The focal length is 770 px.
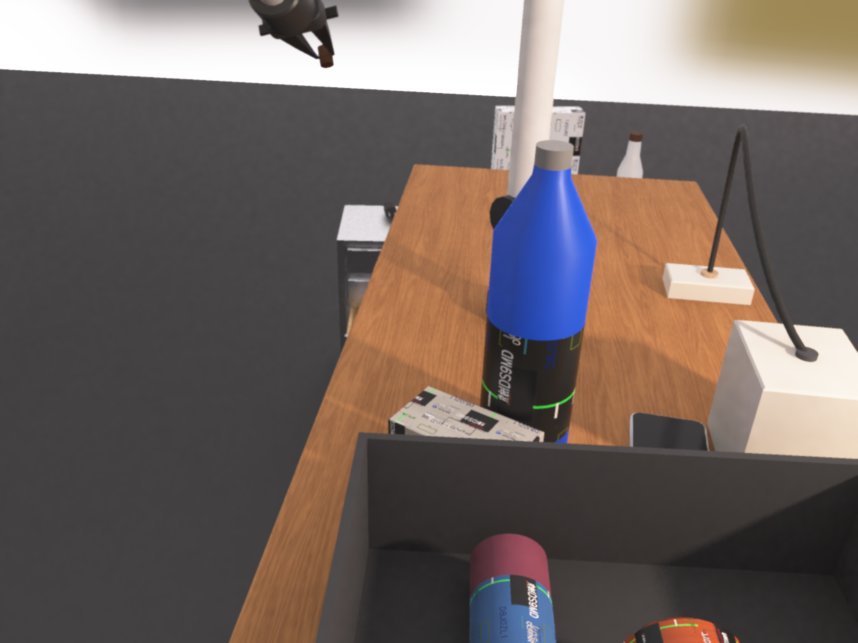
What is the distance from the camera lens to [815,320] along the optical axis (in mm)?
2394

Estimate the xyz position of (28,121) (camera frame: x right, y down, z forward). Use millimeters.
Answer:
(-2084, -1041, 4015)

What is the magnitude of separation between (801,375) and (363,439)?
1.258 feet

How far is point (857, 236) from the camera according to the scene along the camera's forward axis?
2987 millimetres

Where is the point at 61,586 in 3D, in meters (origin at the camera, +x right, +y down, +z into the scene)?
(-0.679, 0.490, 1.426)

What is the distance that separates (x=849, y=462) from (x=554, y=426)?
0.239m

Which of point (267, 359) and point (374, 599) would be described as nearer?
point (374, 599)

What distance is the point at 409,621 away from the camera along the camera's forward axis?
585 millimetres

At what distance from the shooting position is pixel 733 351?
746 millimetres

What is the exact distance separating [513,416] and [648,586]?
0.180 metres

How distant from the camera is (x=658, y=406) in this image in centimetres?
84.2

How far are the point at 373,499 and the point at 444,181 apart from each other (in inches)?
36.66

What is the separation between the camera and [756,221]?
2.499 ft

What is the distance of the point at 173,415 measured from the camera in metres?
1.883

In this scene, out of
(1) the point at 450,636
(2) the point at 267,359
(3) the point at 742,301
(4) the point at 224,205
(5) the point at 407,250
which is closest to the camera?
(1) the point at 450,636

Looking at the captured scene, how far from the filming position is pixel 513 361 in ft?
2.209

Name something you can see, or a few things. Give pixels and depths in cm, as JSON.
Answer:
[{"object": "cylinder", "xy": [324, 57], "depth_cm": 117.6}]

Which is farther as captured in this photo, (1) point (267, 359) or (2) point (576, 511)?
(1) point (267, 359)
